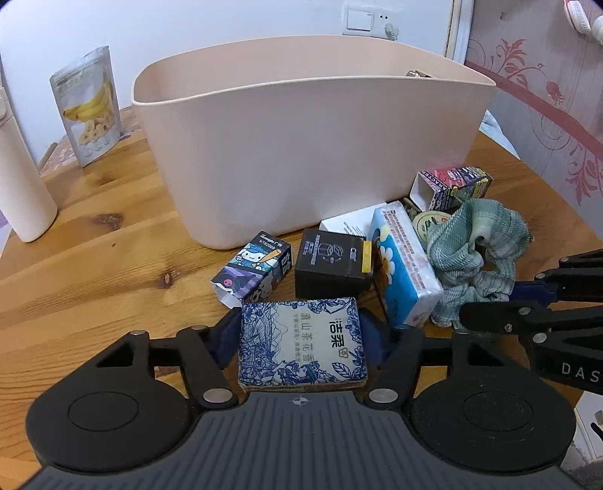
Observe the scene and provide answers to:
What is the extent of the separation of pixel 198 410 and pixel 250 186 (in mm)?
123

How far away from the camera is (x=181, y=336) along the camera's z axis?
91 millimetres

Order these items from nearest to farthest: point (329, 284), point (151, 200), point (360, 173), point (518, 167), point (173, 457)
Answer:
point (173, 457)
point (329, 284)
point (360, 173)
point (151, 200)
point (518, 167)

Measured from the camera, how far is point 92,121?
0.285 metres

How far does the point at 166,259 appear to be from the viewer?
0.199 metres

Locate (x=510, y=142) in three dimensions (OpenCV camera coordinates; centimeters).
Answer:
(62.0, -30.8, 61.3)

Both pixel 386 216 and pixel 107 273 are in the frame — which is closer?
pixel 386 216

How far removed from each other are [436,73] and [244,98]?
261 mm

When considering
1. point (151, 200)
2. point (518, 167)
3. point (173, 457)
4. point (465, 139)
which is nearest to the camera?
point (173, 457)

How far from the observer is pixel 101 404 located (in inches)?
1.85

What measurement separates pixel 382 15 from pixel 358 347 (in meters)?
0.779

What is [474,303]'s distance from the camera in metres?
0.134

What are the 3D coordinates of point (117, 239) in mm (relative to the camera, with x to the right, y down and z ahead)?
(-164, -7, 213)

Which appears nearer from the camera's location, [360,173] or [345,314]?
[345,314]

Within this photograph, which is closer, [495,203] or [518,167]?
[495,203]

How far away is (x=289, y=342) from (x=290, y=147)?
9.9 cm

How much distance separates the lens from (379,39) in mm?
282

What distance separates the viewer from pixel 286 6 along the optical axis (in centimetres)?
44.5

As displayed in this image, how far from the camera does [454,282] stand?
143mm

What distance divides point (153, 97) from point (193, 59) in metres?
0.068

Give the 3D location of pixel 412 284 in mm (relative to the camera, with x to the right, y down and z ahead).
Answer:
(55, 18, 130)

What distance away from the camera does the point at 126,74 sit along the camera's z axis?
1.365 feet

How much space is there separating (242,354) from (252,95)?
0.387 feet
